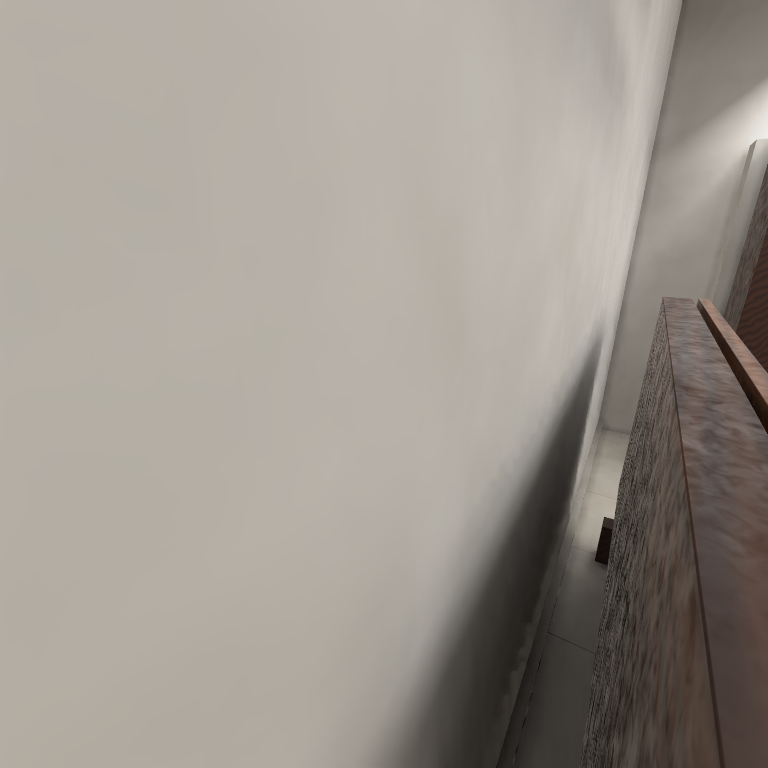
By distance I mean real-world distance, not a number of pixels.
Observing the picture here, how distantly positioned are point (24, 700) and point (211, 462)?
7.1 cm

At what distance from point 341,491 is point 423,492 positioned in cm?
11.5

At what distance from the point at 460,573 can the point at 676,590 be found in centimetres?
20.0

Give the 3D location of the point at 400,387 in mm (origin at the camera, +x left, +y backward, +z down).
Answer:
(-10, -246, 2)

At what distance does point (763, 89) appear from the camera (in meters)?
2.48

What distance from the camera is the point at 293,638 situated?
19.8 centimetres

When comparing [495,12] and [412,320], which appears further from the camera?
[495,12]

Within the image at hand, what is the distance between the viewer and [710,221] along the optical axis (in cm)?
278.6

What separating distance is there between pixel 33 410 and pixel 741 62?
12.547 feet

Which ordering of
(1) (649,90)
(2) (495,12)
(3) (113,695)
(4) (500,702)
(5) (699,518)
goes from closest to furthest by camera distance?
(3) (113,695)
(2) (495,12)
(5) (699,518)
(4) (500,702)
(1) (649,90)

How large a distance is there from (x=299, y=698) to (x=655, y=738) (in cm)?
32.8

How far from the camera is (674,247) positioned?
2.93m

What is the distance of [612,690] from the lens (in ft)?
2.19

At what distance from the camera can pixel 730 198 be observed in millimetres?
2701

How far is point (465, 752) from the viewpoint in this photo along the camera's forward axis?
0.70m

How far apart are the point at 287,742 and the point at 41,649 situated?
0.533ft

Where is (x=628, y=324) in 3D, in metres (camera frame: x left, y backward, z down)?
(-1.906, -3.217, -0.464)

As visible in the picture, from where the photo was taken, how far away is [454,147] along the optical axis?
9.80 inches

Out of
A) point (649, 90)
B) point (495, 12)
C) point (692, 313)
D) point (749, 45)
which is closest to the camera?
point (495, 12)

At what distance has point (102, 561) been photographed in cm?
11.3

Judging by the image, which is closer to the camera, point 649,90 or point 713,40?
point 649,90

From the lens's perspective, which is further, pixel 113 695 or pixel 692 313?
pixel 692 313

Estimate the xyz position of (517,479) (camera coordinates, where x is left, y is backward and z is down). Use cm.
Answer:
(-21.0, -64.8, 15.0)
